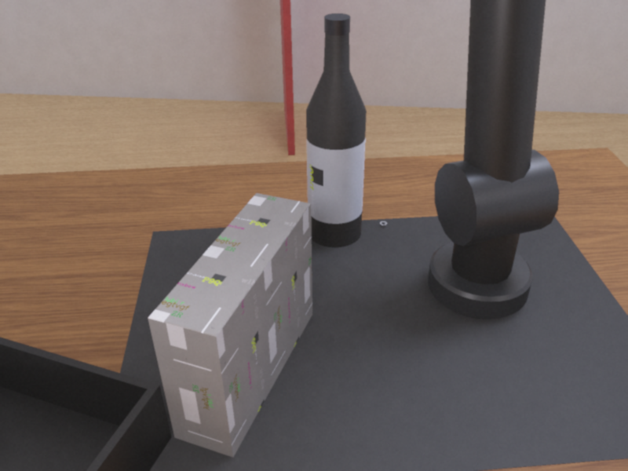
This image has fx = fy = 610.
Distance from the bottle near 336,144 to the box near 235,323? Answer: 31.8 cm
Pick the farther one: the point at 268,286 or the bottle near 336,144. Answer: The bottle near 336,144
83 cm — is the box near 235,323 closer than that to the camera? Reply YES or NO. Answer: YES
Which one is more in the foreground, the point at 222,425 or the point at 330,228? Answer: The point at 222,425
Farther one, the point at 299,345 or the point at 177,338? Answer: The point at 299,345
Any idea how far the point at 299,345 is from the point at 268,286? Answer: 14.4 cm
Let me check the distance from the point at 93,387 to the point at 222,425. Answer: 13.2 cm
